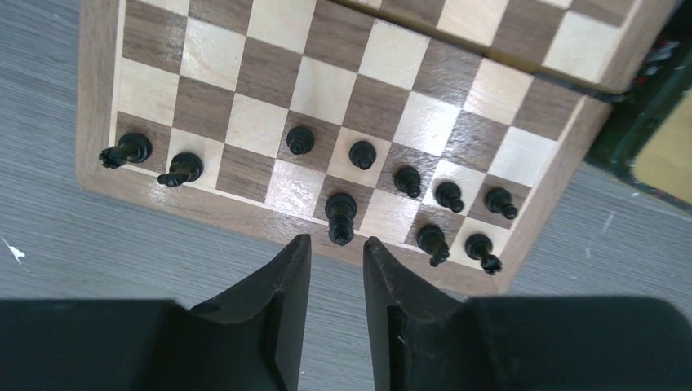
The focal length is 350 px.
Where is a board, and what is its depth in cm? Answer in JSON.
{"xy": [210, 72], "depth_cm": 18.9}
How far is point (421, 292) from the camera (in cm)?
8.4
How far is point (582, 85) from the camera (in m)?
0.193
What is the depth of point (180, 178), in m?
0.183
